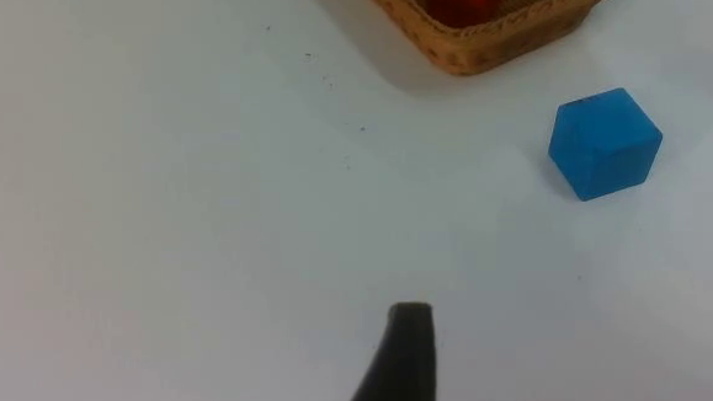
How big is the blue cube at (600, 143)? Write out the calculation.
Real span ≈ 7.3 cm
Edges: (553, 159), (656, 126)
Span in the image = sqrt((656 - 553)^2 + (159 - 126)^2) = 108 px
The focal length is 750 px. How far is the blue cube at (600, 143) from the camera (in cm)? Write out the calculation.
Distance = focal length * real span / span in the image = 750 * 7.3 / 108 = 50.7 cm
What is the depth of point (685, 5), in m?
0.659
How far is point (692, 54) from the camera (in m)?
0.617
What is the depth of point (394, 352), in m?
0.098
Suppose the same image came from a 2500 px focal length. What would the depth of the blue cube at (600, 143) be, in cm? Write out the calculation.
Distance = focal length * real span / span in the image = 2500 * 7.3 / 108 = 169.0 cm
